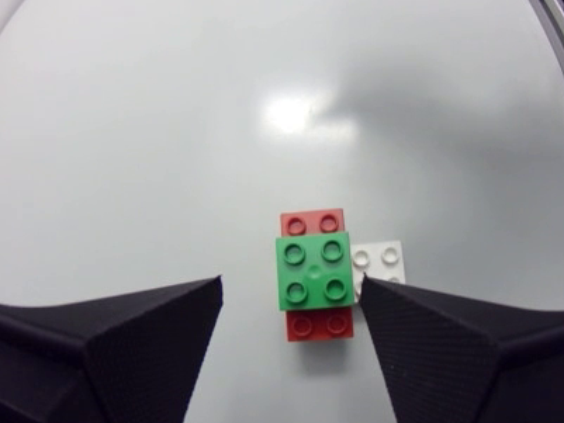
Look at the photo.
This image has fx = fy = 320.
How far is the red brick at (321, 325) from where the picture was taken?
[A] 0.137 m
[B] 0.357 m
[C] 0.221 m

A

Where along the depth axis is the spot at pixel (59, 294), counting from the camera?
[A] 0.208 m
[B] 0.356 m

A

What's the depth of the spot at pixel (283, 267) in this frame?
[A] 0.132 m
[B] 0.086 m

A

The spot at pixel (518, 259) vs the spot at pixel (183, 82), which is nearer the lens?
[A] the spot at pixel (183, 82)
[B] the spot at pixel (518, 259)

B

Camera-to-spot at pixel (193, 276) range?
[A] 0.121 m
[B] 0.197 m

B

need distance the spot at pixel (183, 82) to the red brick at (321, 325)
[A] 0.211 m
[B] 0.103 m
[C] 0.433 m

A

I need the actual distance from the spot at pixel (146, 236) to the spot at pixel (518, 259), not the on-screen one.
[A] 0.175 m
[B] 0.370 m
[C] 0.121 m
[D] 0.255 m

D

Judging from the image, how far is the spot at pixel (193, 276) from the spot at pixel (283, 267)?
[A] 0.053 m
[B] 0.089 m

B

